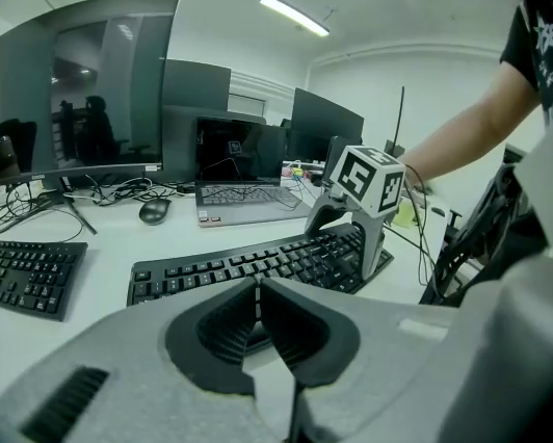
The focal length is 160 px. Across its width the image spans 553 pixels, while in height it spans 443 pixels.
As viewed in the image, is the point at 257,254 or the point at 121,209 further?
the point at 121,209

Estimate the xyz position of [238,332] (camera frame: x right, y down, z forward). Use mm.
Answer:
(-22, 72, 90)

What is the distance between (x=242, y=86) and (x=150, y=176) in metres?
3.417

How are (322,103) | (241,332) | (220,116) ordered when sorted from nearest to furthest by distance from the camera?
(241,332)
(220,116)
(322,103)

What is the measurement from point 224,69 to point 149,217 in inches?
25.86

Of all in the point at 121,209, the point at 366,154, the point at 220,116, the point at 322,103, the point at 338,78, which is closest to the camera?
the point at 366,154

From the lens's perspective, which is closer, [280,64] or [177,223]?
[177,223]

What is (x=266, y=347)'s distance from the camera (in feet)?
0.503

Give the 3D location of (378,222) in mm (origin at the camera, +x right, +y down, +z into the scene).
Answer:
(146, 3, 208)

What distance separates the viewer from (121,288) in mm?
141

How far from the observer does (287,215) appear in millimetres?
403

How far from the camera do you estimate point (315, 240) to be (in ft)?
0.962

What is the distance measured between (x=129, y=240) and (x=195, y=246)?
0.409ft

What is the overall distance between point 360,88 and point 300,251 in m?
3.263

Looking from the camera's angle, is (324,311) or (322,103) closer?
(324,311)

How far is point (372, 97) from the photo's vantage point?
6.361 feet

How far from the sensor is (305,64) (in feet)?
8.369

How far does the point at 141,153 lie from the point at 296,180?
1.822 ft

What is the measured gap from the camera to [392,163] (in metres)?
0.174

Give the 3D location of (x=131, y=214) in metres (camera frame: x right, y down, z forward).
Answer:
(-0.319, -0.006, 0.263)

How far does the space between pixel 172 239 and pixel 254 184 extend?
0.349 metres

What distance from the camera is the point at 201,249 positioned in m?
0.246

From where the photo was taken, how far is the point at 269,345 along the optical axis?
0.513ft
